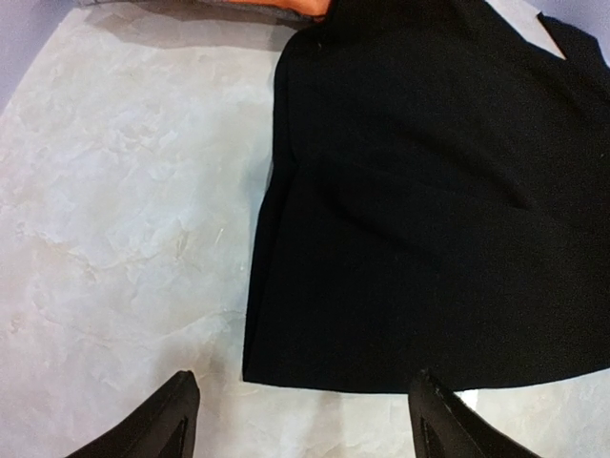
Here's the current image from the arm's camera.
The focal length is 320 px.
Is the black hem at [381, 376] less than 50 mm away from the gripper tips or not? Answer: No.
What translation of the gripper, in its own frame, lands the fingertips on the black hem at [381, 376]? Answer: 42 mm right / 54 mm down / 48 mm forward.
